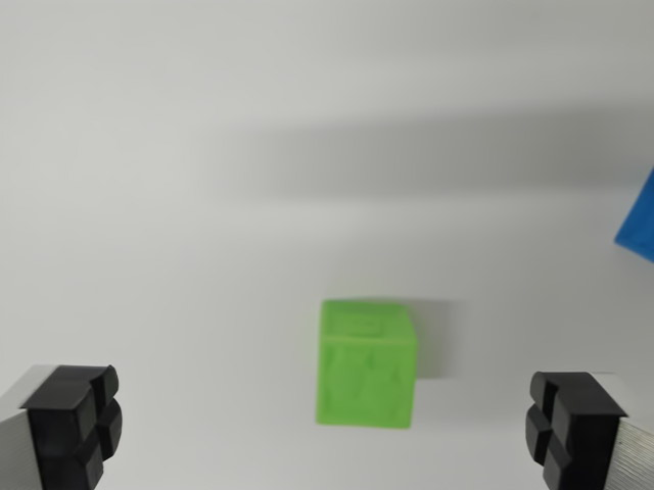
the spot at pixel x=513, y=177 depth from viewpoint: 30.8 cm
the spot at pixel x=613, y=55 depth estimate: 29.0 cm
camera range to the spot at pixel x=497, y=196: 31.0 cm
